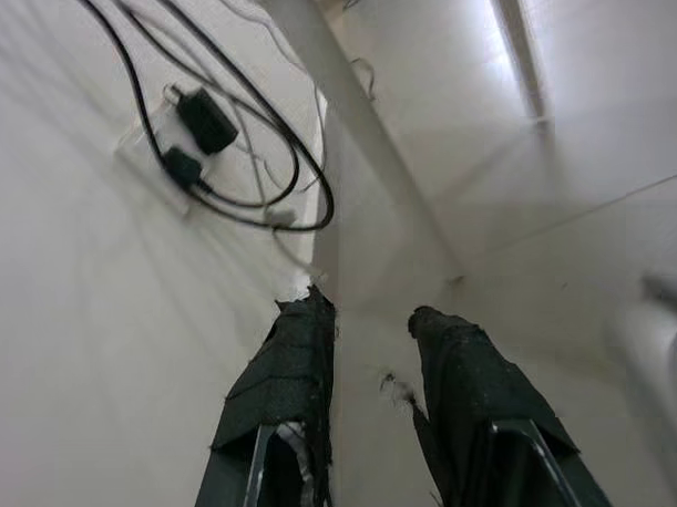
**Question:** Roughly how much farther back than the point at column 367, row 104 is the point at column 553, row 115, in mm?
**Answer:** 258mm

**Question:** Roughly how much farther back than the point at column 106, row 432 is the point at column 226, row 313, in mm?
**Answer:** 157mm

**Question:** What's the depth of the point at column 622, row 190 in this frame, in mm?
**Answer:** 489mm

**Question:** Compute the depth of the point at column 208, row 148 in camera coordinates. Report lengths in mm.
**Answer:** 487mm

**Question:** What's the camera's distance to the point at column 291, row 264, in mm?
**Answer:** 576mm

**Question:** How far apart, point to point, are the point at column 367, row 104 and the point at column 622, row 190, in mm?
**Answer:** 305mm

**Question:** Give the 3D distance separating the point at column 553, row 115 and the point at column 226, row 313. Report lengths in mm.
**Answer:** 533mm

